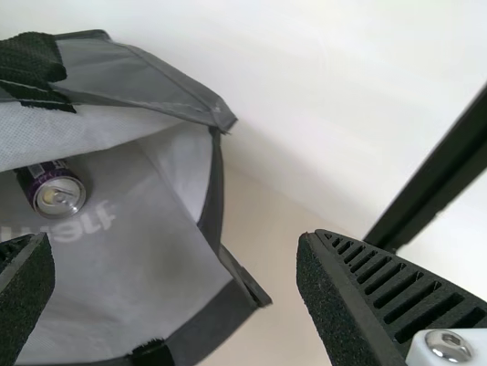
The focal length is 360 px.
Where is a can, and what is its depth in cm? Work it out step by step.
Pixel: (56, 193)
Edges: (28, 200), (76, 175)
Span in pixels = √((76 - 28)² + (200 - 175)²) = 54 px
Actual span ≈ 5.3 cm
Depth = focal length × actual span / span in pixels = 360 × 5.3 / 54 = 35.3 cm
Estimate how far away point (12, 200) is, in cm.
39.6
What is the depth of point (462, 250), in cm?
36.3
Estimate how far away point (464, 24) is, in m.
0.244
